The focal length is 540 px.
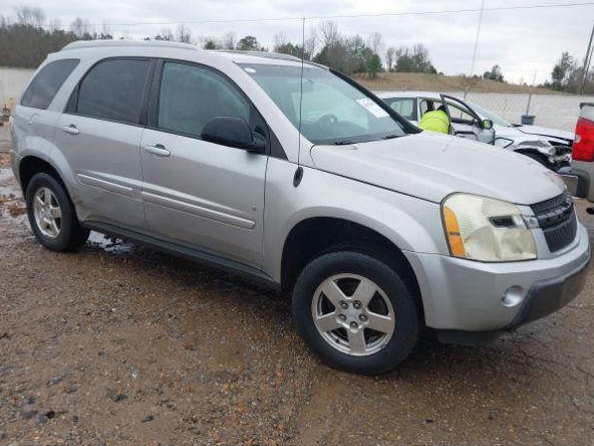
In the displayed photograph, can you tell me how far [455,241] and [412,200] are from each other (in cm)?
30

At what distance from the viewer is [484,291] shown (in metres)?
2.61

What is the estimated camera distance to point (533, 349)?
11.5 ft

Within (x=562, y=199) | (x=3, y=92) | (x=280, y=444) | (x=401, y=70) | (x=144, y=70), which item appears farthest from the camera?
(x=401, y=70)

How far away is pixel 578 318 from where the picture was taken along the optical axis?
393 centimetres

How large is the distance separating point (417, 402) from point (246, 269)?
1.32 metres

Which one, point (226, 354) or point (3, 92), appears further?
point (3, 92)

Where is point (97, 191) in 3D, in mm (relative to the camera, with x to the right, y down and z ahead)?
(-1573, -250, 4226)

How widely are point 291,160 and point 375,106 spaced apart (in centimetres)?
132

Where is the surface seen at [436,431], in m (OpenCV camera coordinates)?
(0.68, 1.01, 2.64)

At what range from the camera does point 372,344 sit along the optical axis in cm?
302

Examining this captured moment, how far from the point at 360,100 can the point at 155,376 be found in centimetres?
248

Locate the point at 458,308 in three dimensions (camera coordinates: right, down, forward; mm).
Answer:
(793, 422, 2672)

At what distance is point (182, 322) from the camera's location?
3.66m

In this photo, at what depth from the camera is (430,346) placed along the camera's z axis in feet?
11.5

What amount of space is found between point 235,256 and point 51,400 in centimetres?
135

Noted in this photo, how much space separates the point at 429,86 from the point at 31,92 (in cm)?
2973

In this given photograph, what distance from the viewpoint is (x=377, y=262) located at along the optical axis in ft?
9.35

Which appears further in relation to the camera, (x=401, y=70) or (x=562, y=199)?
(x=401, y=70)

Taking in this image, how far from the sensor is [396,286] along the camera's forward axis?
9.18ft

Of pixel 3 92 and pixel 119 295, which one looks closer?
pixel 119 295

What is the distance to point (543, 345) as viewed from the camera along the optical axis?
11.6ft

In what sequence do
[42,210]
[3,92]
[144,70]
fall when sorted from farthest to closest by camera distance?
1. [3,92]
2. [42,210]
3. [144,70]
